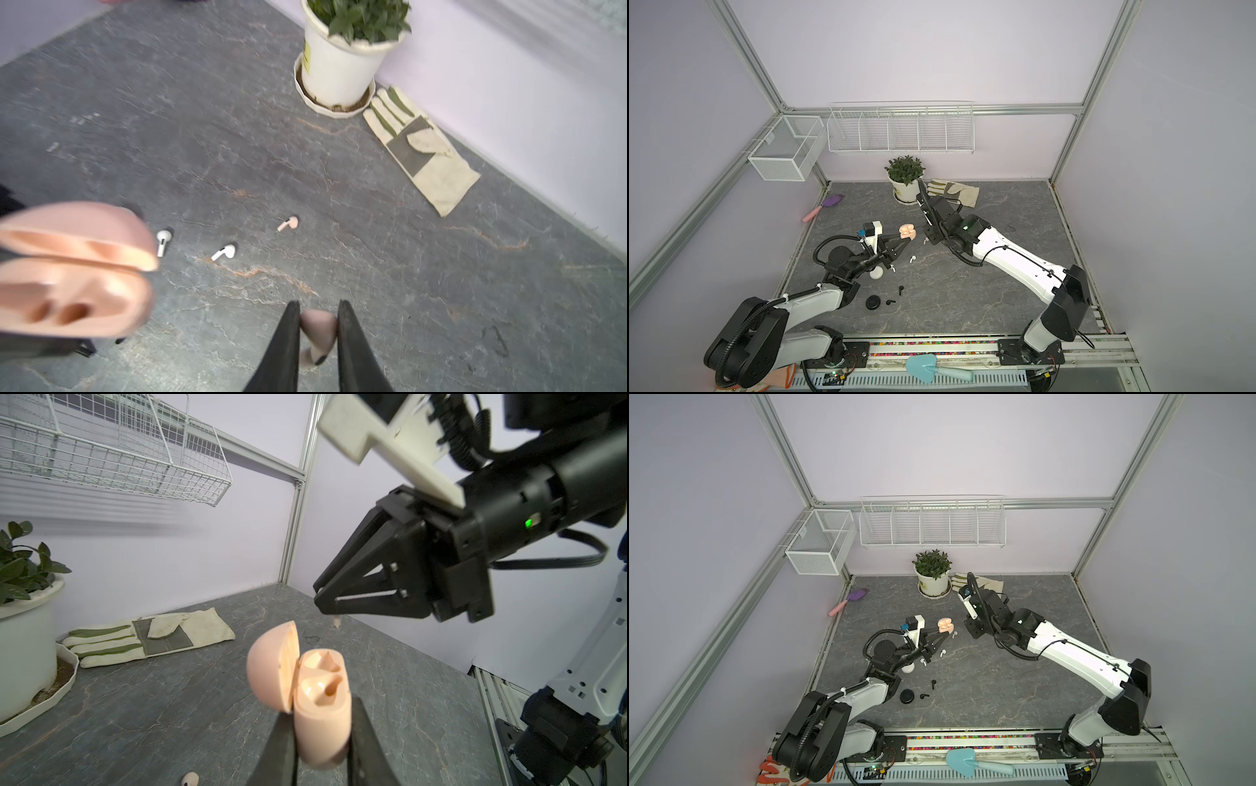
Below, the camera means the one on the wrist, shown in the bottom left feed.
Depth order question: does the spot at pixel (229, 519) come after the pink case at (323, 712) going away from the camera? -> Yes
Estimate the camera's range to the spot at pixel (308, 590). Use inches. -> Roughly 36.1 inches from the viewpoint.
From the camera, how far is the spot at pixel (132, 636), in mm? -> Roughly 404 millimetres.
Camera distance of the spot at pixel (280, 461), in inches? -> The camera is 26.6 inches from the spot at pixel (280, 461).
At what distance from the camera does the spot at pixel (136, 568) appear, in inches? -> Estimated at 18.6 inches.
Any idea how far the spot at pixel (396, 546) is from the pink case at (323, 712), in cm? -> Close to 9.4 centimetres.
